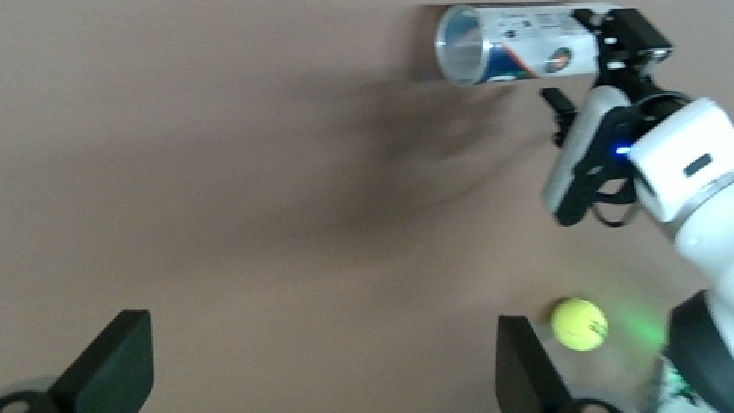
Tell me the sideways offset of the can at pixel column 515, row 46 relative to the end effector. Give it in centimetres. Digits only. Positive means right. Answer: 14
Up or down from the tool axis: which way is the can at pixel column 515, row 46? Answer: up
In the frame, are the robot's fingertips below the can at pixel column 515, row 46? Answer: yes
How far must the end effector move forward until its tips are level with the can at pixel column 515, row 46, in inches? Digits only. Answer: 13
